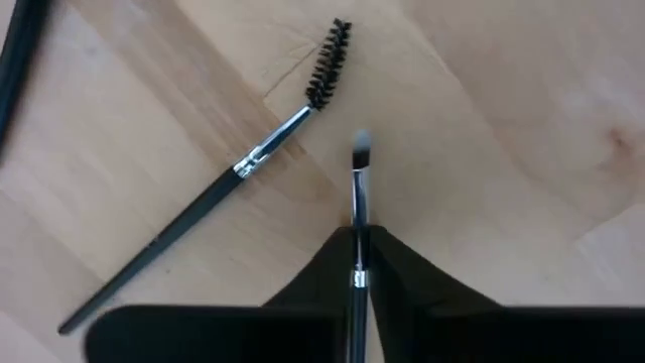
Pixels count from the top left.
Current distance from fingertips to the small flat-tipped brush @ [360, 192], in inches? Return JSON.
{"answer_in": 0.8}
